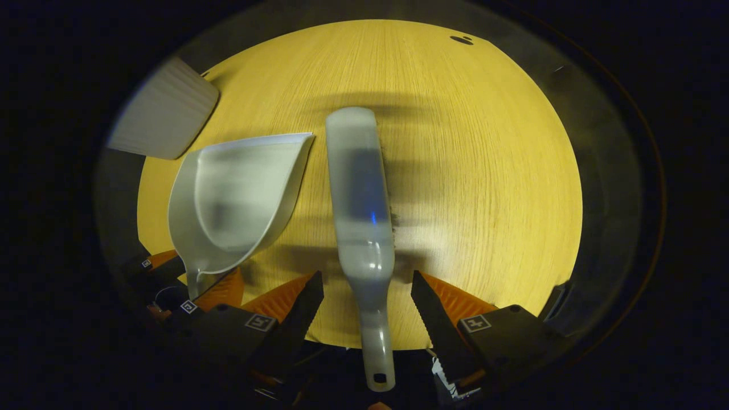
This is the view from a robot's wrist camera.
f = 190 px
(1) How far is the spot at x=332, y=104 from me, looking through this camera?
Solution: The camera is 7.0 in from the spot at x=332, y=104.
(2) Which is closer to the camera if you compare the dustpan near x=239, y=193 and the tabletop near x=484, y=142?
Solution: That's the tabletop.
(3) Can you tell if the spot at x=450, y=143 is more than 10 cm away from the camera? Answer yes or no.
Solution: Yes.
